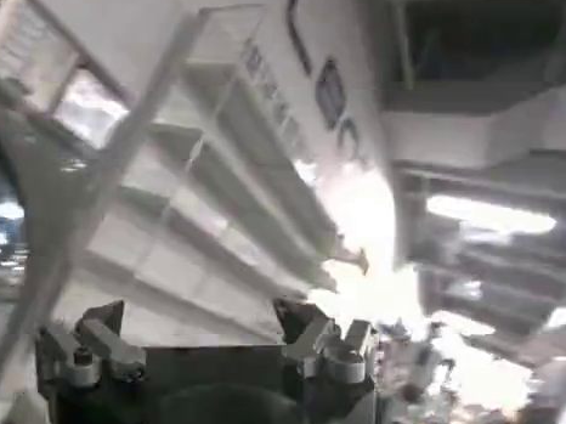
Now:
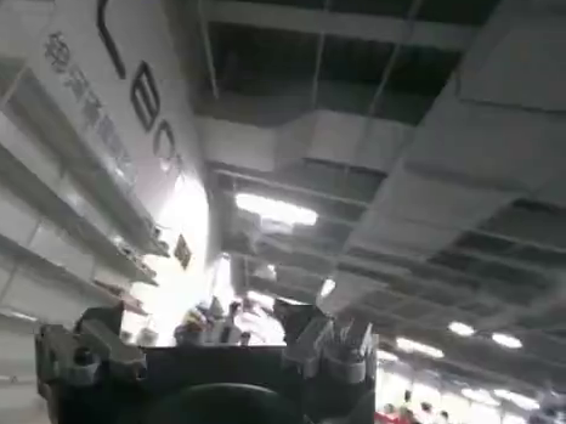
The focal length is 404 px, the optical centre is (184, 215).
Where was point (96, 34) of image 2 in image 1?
[285, 34]
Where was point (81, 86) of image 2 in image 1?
[269, 89]
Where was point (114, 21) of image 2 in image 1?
[303, 17]
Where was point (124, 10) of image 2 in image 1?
[313, 6]
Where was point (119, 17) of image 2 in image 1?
[308, 12]
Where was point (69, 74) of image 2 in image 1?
[260, 78]
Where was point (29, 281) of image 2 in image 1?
[220, 279]
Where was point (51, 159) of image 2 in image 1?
[243, 162]
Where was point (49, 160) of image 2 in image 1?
[241, 163]
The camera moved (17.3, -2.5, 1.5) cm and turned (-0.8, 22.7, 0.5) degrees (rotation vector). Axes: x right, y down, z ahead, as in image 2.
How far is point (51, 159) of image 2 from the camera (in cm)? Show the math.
In image 1: (243, 162)
Lens distortion: small
Without the rotation = (243, 162) rotated by (0.8, -22.7, -0.5) degrees = (80, 155)
Parallax in x = 80 - 51 = 29 px
Pixels from centre = 80 - 184 = -104 px
Depth = (focal length × move right - pixels from centre × move ahead) / parallax = (404 × 17.3 - (-104) × 1.5) / 29 = (6989.2 - (-156)) / 29 = 7145.2 / 29 = 246.4 cm
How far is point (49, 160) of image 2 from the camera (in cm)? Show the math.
In image 1: (241, 163)
Lens distortion: small
Without the rotation = (241, 163) rotated by (0.8, -22.7, -0.5) degrees = (78, 156)
Parallax in x = 78 - 49 = 29 px
Pixels from centre = 78 - 184 = -106 px
Depth = (focal length × move right - pixels from centre × move ahead) / parallax = (404 × 17.3 - (-106) × 1.5) / 29 = (6989.2 - (-159)) / 29 = 7148.2 / 29 = 246.5 cm
